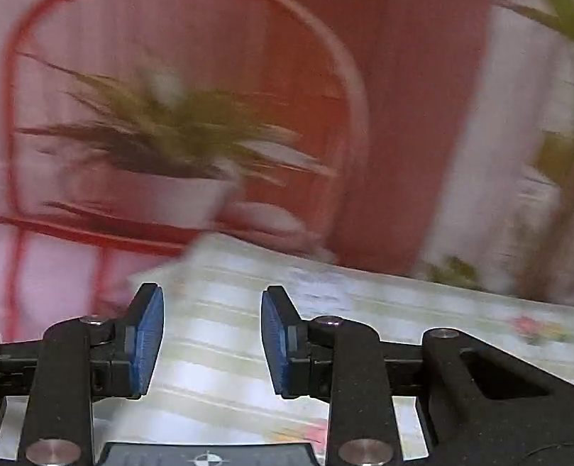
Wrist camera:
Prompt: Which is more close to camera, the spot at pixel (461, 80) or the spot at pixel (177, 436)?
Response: the spot at pixel (177, 436)

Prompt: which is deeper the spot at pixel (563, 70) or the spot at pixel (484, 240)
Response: the spot at pixel (484, 240)

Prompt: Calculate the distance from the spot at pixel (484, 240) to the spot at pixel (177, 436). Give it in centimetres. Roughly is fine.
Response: 40 centimetres

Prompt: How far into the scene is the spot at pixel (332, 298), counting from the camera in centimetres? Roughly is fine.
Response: 55 centimetres

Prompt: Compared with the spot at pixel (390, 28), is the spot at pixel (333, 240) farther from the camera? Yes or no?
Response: yes

